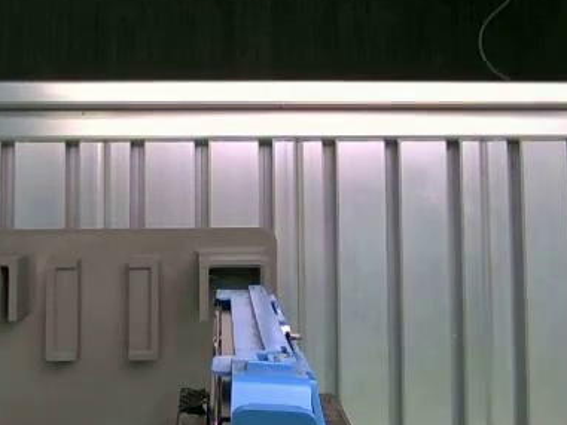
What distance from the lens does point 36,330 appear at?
342 millimetres

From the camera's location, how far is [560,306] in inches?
15.57

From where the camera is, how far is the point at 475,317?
0.388 metres

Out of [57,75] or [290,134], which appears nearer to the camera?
[290,134]

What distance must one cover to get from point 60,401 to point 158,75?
88.1 cm

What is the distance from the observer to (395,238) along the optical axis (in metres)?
0.382

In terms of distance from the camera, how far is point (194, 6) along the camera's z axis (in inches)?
44.93

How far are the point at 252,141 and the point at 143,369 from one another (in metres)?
0.152

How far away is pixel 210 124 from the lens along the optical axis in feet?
1.184

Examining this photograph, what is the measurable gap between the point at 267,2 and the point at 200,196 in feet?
2.965

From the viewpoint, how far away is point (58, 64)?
1100mm

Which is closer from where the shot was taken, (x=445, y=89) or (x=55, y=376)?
(x=55, y=376)

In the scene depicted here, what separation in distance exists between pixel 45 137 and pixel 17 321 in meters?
0.112

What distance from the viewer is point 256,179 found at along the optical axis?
0.366m

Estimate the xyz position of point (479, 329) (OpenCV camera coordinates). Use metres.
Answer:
(0.122, 0.073, 0.389)

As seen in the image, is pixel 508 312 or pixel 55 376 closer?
pixel 55 376

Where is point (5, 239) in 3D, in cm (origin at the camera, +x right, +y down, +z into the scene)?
(-16.5, 1.7, 33.7)

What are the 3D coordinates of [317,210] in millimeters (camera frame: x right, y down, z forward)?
(21, -2, 372)

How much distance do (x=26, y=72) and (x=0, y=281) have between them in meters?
0.902

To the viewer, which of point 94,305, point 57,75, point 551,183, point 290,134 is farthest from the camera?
point 57,75

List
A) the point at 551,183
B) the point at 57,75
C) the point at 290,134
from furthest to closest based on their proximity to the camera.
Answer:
the point at 57,75 > the point at 551,183 > the point at 290,134

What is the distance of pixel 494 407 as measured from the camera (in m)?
0.392

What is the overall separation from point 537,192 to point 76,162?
292 mm
